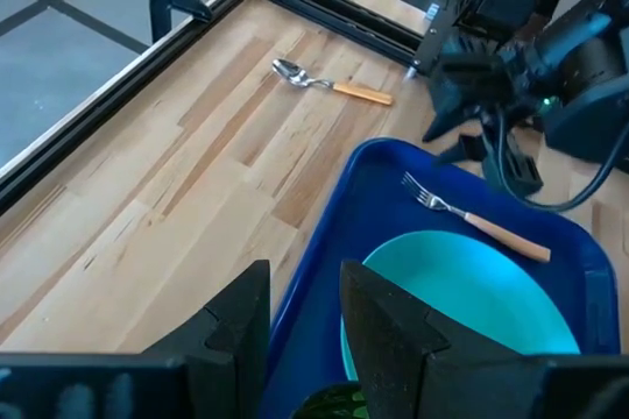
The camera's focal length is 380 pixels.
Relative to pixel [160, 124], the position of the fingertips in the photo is lower.
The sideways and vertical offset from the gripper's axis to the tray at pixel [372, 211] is 11.1 centimeters right and 10.5 centimeters down.
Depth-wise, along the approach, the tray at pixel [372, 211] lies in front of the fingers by 35.2 centimeters.
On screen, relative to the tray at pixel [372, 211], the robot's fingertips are lower.
